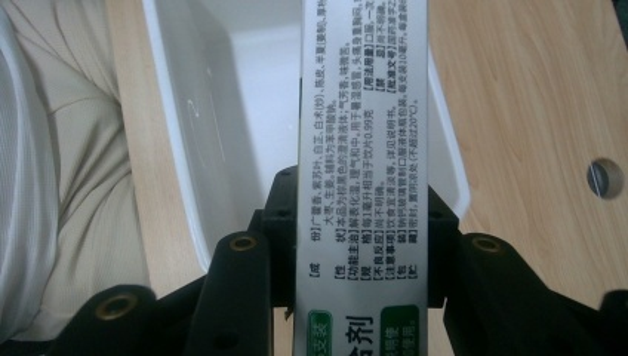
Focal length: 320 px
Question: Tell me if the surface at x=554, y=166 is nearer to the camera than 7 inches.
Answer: no

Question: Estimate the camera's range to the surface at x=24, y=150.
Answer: ~11.9 inches

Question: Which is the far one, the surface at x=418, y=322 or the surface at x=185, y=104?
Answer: the surface at x=185, y=104

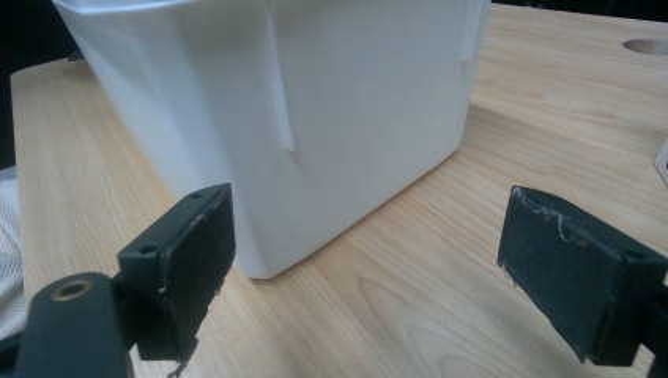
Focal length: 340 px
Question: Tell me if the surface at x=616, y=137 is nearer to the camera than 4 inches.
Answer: no

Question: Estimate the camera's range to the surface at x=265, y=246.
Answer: ~5.4 inches

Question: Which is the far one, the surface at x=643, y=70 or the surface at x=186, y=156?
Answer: the surface at x=643, y=70

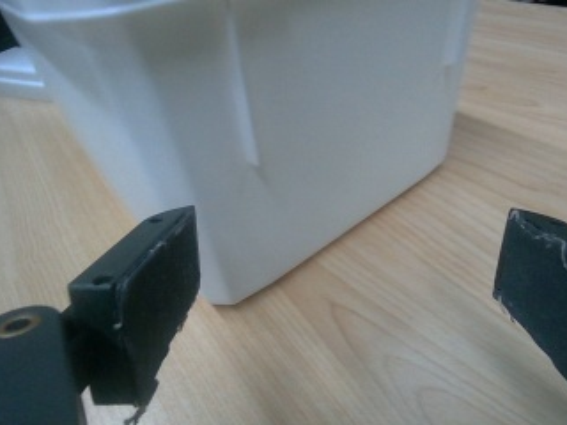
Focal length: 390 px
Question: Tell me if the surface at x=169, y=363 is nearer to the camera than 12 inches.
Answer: yes

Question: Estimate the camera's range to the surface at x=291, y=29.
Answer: ~4.3 inches

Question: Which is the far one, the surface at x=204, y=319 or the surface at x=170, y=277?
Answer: the surface at x=204, y=319

